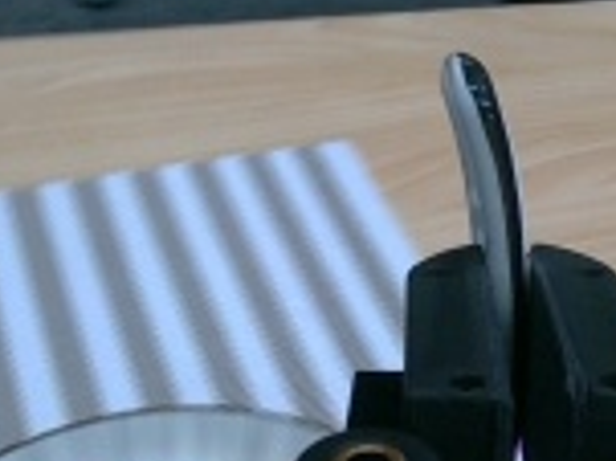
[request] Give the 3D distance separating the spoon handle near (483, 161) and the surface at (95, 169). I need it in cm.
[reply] 27.6 centimetres.
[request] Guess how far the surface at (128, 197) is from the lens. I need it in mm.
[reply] 355 millimetres.
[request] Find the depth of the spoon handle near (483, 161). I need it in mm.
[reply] 110 millimetres.
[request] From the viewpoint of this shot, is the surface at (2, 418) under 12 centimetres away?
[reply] No.
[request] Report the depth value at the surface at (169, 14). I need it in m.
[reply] 1.574 metres.
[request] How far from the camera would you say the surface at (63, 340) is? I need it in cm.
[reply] 30.3 centimetres.
